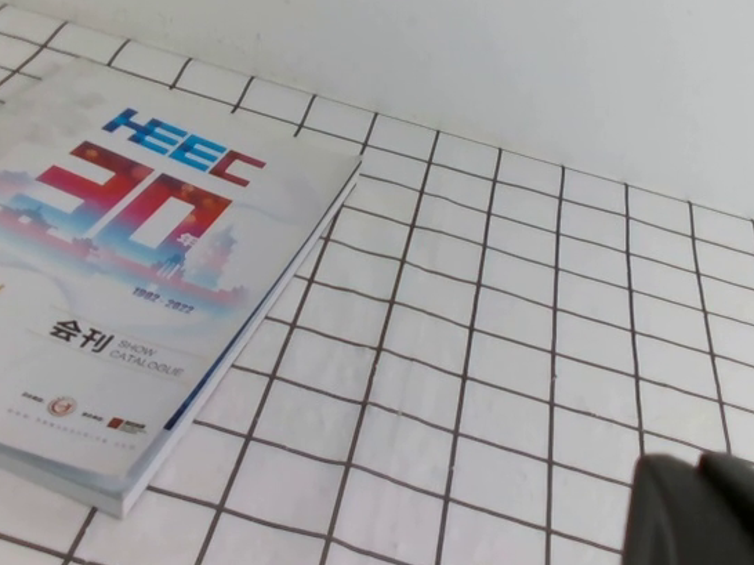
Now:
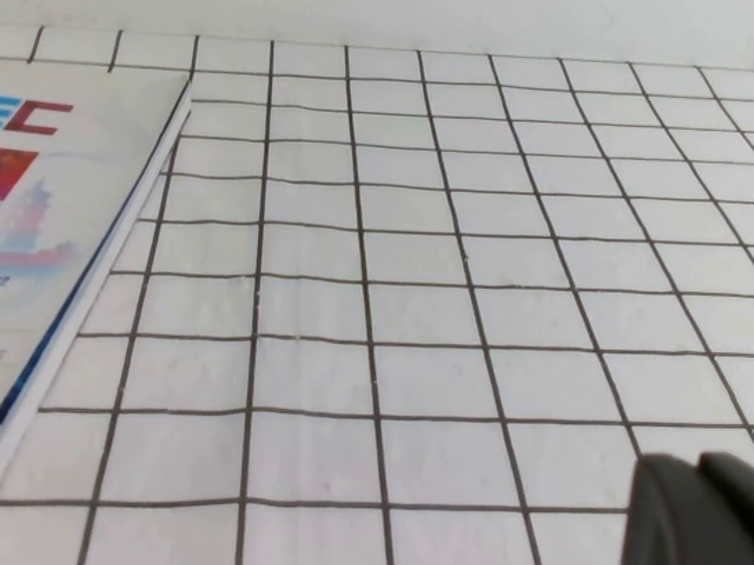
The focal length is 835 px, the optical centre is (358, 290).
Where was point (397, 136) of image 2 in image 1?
[523, 246]
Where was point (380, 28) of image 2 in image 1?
[534, 140]
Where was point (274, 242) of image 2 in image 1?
[398, 322]
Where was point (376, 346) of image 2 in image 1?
[460, 436]
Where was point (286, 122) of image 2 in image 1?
[433, 211]
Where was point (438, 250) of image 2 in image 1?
[532, 363]
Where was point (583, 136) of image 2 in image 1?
[690, 284]
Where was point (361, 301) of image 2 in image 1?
[457, 393]
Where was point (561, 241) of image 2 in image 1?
[642, 381]
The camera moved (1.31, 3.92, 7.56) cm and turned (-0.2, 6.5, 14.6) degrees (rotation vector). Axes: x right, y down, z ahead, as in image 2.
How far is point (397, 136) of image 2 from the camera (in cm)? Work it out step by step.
In image 1: (523, 246)
Lens distortion: small
With the camera's turn undone = (523, 246) rotated by (0.2, -6.5, -14.6) degrees = (411, 216)
Disparity in y = 216 - 136 = 80 px
Pixels from centre = 216 - 290 = -74 px
Depth = (focal length * move down - pixels from centre * move ahead) / disparity = (835 * 3.92 - (-74) * 7.56) / 80 = (3273.2 - (-559.44)) / 80 = 3832.64 / 80 = 47.9 cm
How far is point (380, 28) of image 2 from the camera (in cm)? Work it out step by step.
In image 1: (534, 140)
Lens distortion: small
With the camera's turn undone = (534, 140) rotated by (0.2, -6.5, -14.6) degrees = (395, 112)
Disparity in y = 112 - 28 = 84 px
Pixels from centre = 112 - 290 = -178 px
Depth = (focal length * move down - pixels from centre * move ahead) / disparity = (835 * 3.92 - (-178) * 7.56) / 84 = (3273.2 - (-1345.68)) / 84 = 4618.88 / 84 = 55.0 cm
